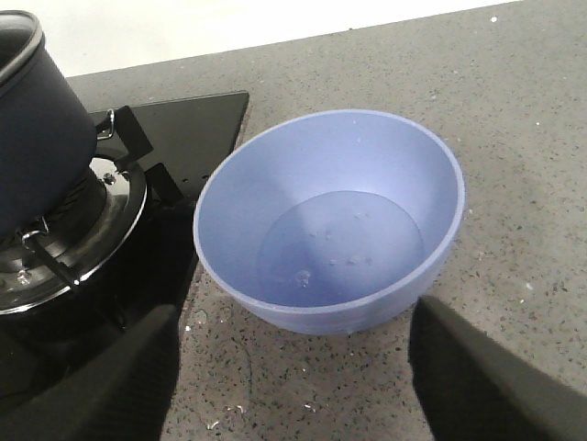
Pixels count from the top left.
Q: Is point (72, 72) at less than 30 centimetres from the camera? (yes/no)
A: no
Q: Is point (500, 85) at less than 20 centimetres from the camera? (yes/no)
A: no
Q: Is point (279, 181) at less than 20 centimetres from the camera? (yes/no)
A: no
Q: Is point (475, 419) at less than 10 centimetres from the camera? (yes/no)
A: yes
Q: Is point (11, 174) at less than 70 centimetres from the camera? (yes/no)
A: yes
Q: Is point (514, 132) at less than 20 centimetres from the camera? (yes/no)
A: no
